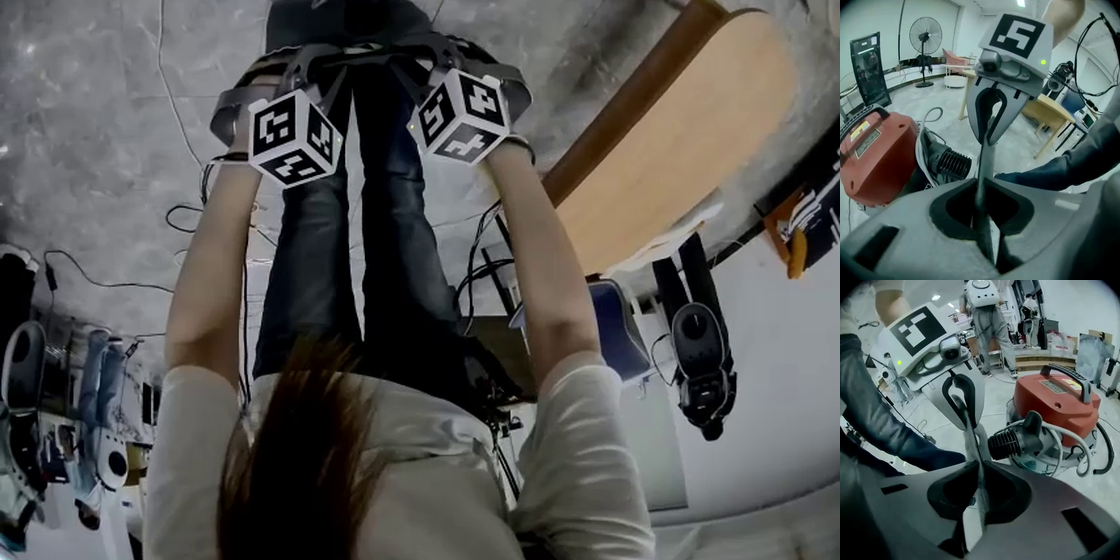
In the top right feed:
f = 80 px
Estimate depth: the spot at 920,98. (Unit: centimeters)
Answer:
roughly 102.3 cm
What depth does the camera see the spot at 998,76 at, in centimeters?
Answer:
roughly 10.0 cm
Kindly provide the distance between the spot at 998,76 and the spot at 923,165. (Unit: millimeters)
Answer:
roughly 188 mm
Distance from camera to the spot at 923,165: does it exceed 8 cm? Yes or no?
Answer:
yes
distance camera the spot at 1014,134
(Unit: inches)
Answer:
roughly 33.8 in
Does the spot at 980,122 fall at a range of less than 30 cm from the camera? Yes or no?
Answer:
yes
